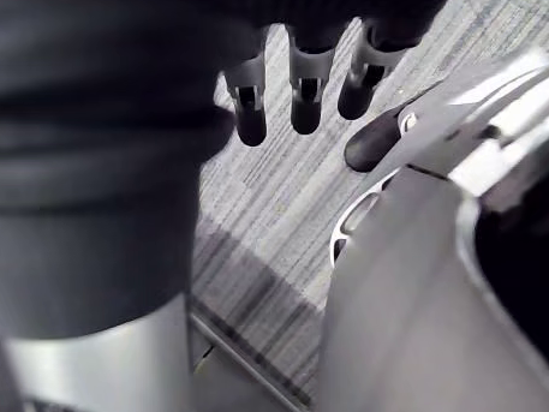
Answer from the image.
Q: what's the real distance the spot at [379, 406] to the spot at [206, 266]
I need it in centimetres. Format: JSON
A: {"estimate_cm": 64.3}
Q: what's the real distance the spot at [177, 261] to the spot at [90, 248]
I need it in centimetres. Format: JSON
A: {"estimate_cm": 1.6}
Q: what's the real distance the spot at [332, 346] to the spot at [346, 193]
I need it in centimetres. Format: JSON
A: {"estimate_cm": 52.0}
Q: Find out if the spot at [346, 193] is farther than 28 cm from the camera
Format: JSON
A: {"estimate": true}
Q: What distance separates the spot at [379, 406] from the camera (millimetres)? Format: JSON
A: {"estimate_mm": 73}
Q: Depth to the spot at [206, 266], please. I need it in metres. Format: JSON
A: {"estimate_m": 0.693}
